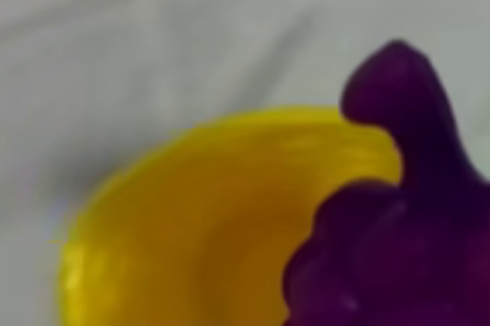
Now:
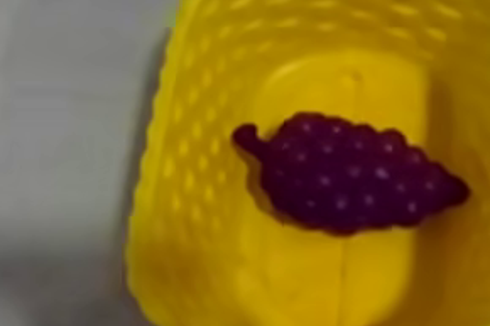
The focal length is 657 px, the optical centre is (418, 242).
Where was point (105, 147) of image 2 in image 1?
out of view
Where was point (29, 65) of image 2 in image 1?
out of view
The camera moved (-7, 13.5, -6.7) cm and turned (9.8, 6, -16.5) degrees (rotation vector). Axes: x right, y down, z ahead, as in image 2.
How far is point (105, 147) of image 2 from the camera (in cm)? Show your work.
Same point in image 1: out of view, so can't triangulate
Depth ≈ 39.1 cm
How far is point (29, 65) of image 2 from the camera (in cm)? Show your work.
Same point in image 1: out of view, so can't triangulate
Depth ≈ 39.6 cm
